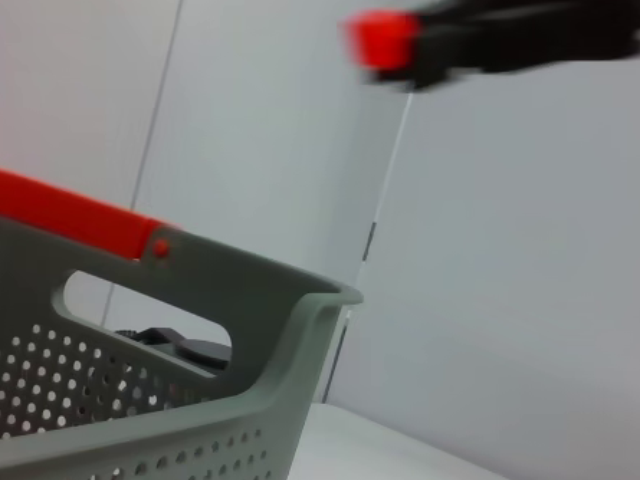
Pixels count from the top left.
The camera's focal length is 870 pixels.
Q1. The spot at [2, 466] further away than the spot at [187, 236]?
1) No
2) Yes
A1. 1) No

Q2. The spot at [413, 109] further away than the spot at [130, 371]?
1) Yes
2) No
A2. 1) Yes

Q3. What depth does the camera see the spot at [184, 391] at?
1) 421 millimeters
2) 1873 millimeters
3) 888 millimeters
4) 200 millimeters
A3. 1) 421 millimeters

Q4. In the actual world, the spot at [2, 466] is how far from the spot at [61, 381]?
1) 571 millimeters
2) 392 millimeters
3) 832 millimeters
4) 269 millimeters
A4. 4) 269 millimeters

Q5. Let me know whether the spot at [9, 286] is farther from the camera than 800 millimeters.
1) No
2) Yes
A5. 1) No

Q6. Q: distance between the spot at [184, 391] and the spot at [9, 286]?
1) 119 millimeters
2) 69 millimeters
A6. 1) 119 millimeters

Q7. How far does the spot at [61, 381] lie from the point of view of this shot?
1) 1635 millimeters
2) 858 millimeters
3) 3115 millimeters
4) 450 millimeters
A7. 4) 450 millimeters

